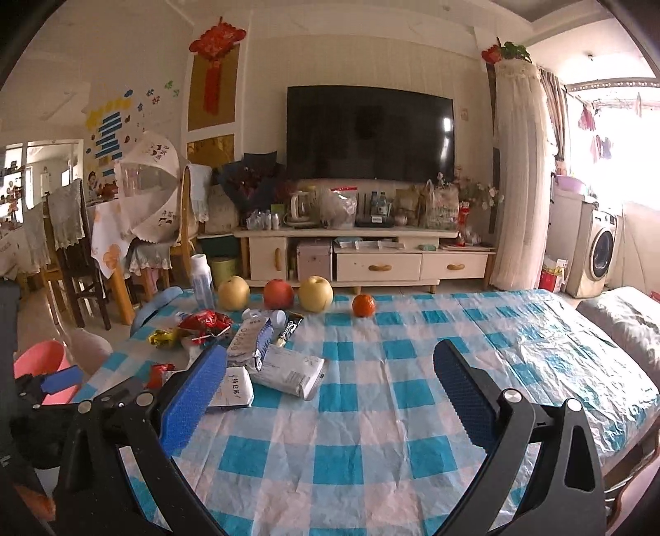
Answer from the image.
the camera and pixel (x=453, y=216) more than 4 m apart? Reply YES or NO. NO.
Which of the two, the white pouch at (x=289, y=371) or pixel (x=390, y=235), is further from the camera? Pixel (x=390, y=235).
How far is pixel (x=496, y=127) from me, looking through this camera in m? 1.43 m.
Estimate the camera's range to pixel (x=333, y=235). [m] 1.55 m.
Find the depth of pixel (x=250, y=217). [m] 1.48 m.
